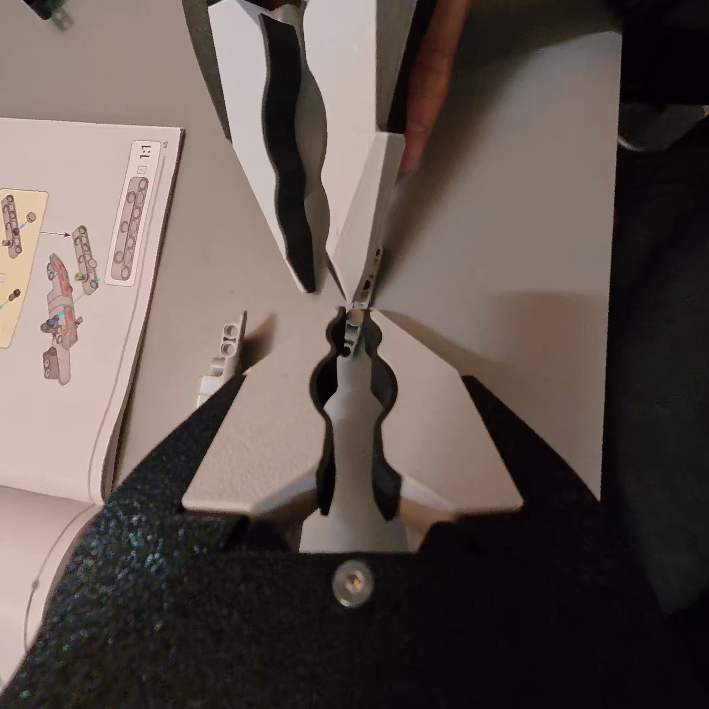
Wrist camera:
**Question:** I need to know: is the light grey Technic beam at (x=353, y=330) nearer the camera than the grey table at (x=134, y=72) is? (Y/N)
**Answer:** Y

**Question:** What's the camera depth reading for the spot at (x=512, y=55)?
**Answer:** Close to 6.5 inches.

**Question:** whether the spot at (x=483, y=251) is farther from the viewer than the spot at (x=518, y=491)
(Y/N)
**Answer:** Y

